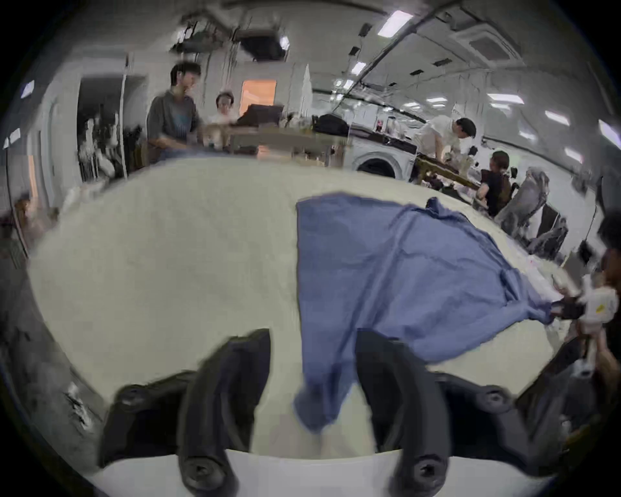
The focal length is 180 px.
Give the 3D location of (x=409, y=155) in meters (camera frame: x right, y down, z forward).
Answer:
(0.788, -0.752, 1.216)

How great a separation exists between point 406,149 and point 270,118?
1098mm

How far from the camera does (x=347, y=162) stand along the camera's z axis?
50.85 inches

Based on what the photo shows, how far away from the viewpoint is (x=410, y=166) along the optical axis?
127.0 cm

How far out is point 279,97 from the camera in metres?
4.44

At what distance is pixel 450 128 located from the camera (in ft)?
4.36

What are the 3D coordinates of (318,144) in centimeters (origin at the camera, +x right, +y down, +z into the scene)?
(5.7, -73.8, 116.3)

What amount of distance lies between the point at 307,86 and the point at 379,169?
6.07 m

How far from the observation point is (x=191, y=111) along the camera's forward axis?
0.99 m

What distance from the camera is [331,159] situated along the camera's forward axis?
4.369 ft

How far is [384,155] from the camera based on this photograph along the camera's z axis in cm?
124.1

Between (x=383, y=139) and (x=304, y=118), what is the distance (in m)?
0.60

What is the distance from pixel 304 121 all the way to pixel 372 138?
20.44 inches

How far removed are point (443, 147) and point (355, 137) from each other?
3.904ft

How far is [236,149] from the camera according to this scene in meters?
1.30

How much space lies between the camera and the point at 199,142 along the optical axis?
42.14 inches

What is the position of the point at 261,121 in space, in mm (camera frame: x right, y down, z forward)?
(-378, -983, 1169)

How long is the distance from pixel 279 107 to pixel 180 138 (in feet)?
2.70
